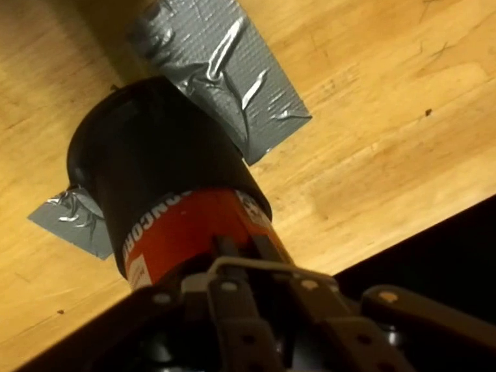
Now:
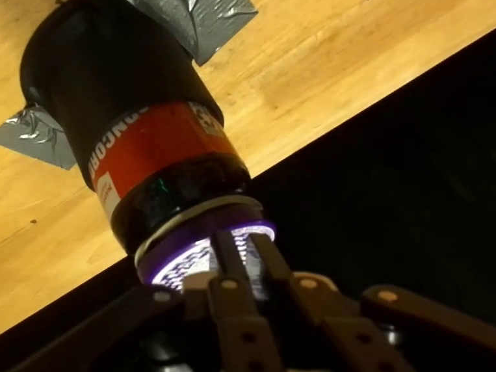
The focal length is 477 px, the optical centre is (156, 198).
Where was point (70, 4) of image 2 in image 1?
[125, 90]
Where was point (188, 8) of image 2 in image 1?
[241, 106]
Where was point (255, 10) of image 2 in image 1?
[309, 114]
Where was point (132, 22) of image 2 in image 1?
[184, 112]
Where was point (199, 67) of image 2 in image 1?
[248, 166]
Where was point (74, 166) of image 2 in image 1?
[110, 256]
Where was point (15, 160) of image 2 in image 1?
[51, 243]
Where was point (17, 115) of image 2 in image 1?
[59, 195]
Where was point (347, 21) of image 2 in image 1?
[404, 136]
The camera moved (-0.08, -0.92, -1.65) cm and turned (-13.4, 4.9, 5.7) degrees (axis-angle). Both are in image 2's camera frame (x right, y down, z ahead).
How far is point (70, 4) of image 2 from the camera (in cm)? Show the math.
Same point in image 1: (125, 90)
Lens distortion: small
Without the rotation = (125, 90) rotated by (13.4, -4.9, -5.7) degrees = (62, -32)
Shift in y = -32 - 4 = -36 px
Pixels from centre = -32 - 198 = -230 px
Depth = (focal length * move down - pixels from centre * move ahead) / shift = (477 * (-0.92) - (-230) * (-1.65)) / (-36) = (-438.84 - 379.5) / (-36) = -818.34 / (-36) = 22.7 cm
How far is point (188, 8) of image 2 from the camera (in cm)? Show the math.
Same point in image 1: (241, 106)
Lens distortion: small
Without the rotation = (241, 106) rotated by (13.4, -4.9, -5.7) degrees = (188, -22)
Shift in y = -22 - 8 = -30 px
Pixels from centre = -22 - 198 = -220 px
Depth = (focal length * move down - pixels from centre * move ahead) / shift = (477 * (-0.92) - (-220) * (-1.65)) / (-30) = (-438.84 - 363) / (-30) = -801.84 / (-30) = 26.7 cm
